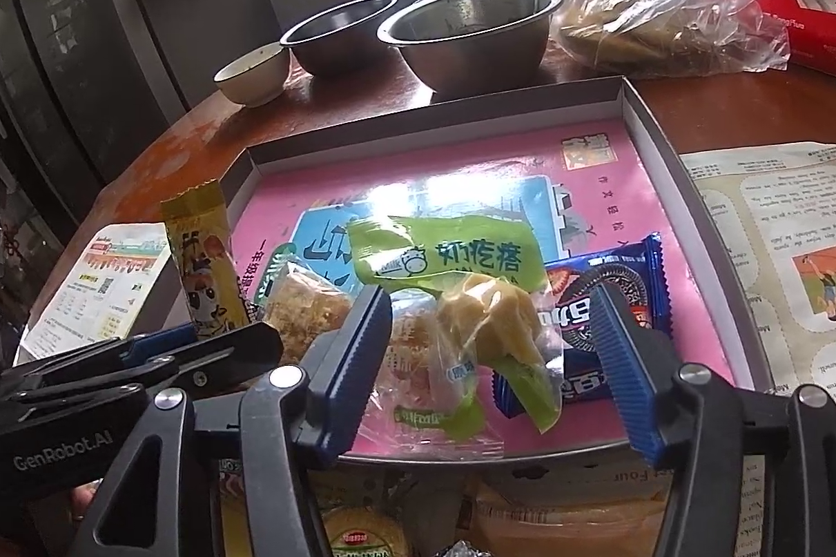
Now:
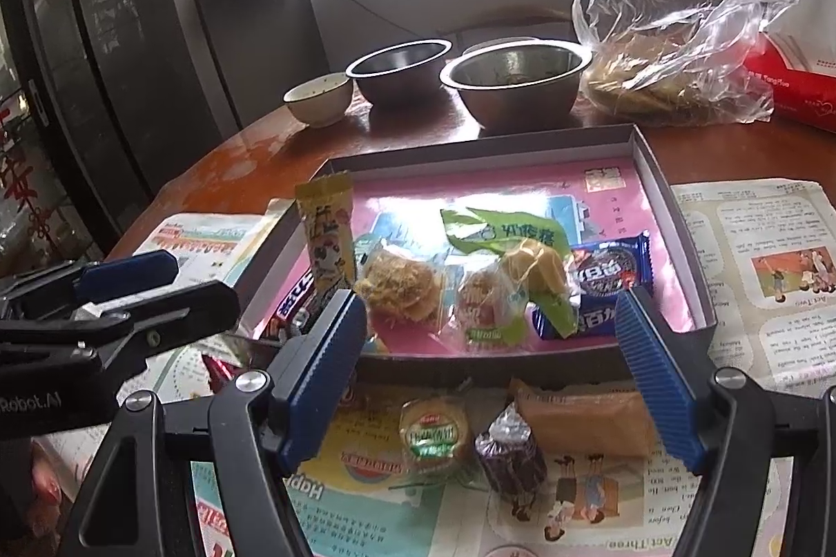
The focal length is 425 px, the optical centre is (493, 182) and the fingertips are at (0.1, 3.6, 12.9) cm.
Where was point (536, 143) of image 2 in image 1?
[498, 107]
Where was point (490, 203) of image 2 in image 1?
[434, 199]
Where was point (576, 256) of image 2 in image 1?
[555, 281]
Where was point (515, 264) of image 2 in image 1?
[456, 318]
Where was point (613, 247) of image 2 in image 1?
[610, 263]
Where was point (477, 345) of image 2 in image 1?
[413, 432]
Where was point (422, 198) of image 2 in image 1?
[354, 190]
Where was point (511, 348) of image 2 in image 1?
[460, 446]
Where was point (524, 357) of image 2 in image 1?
[481, 464]
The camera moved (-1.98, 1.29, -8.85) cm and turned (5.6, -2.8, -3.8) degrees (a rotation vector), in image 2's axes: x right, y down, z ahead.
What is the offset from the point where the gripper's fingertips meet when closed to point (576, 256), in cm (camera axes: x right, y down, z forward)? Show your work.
Match in image 1: (555, 281)
Lens distortion: small
With the camera's turn undone = (555, 281) rotated by (-5.6, 2.8, 3.8) degrees = (570, 332)
Shift in y = 332 - 256 = 76 px
Pixels from centre = 332 - 182 = 150 px
Depth = (focal length × move down - pixels from centre × move ahead) / shift = (425 × 1.29 - 150 × (-8.85)) / 76 = (548.25 - (-1327.5)) / 76 = 1875.75 / 76 = 24.7 cm
Right of the camera = (x - centre x) × depth / focal length = (576 - 493) × 24.7 / 425 = 4.8 cm
Down from the camera = (y - centre y) × depth / focal length = (256 - 182) × 24.7 / 425 = 4.3 cm
Offset = (right, down, depth) - fingertips = (4.8, 4.3, 24.7) - (0.1, 3.6, 12.9) = (4.7, 0.7, 11.8) cm
If I closed now, would that point be between the fingertips? no
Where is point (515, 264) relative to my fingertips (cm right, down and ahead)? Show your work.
Match in image 1: (456, 318)
Lens distortion: small
With the camera's turn undone = (456, 318) rotated by (-5.6, 2.8, 3.8) degrees = (465, 363)
Shift in y = 363 - 264 = 99 px
Pixels from centre = 363 - 182 = 181 px
Depth = (focal length × move down - pixels from centre × move ahead) / shift = (425 × 1.29 - 181 × (-8.85)) / 99 = (548.25 - (-1601.85)) / 99 = 2150.1 / 99 = 21.7 cm
Right of the camera = (x - centre x) × depth / focal length = (515 - 493) × 21.7 / 425 = 1.1 cm
Down from the camera = (y - centre y) × depth / focal length = (264 - 182) × 21.7 / 425 = 4.2 cm
Offset = (right, down, depth) - fingertips = (1.1, 4.2, 21.7) - (0.1, 3.6, 12.9) = (1.0, 0.6, 8.8) cm
If I closed now, would that point be between the fingertips? no
